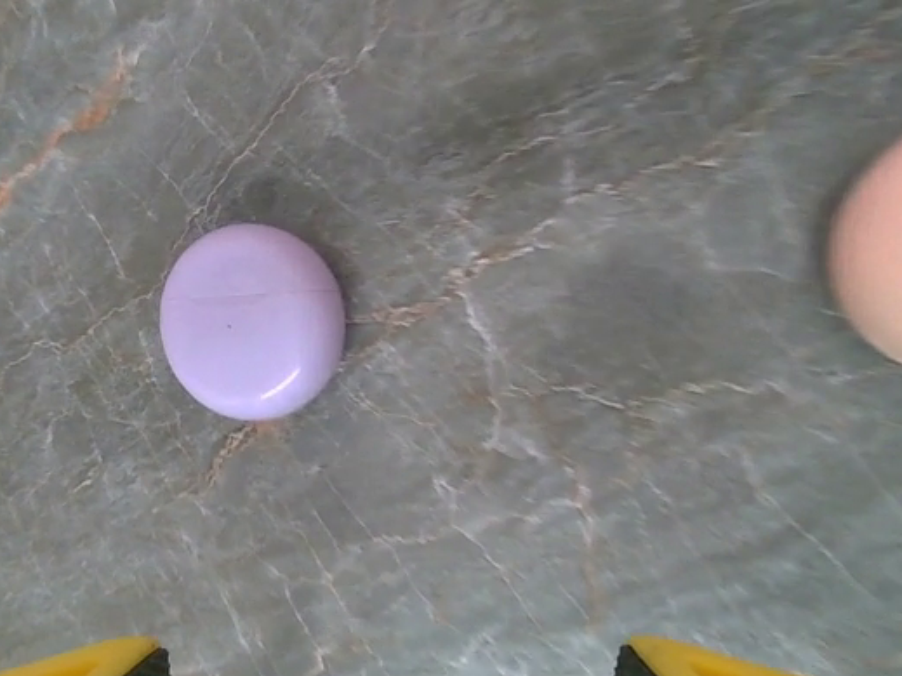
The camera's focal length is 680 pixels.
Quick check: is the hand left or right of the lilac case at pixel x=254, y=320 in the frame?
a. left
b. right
b. right
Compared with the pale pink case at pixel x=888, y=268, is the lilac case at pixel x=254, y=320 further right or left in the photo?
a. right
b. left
b. left
